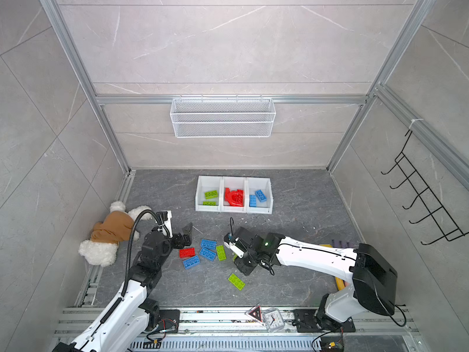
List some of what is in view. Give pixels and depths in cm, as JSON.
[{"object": "blue lego brick", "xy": [253, 199], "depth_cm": 107.3}, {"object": "green lego brick", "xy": [237, 282], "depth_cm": 83.2}, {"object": "blue lego brick", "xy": [205, 253], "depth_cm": 89.9}, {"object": "red lego brick", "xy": [184, 253], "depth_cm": 89.4}, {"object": "green lego brick", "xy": [209, 194], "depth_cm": 108.6}, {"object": "blue lego brick", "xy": [188, 263], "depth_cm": 87.2}]
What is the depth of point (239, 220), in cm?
102.0
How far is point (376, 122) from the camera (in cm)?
92.1
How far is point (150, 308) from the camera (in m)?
0.647
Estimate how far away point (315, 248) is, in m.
0.517
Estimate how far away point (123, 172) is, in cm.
124.9
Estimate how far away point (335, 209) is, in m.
1.062
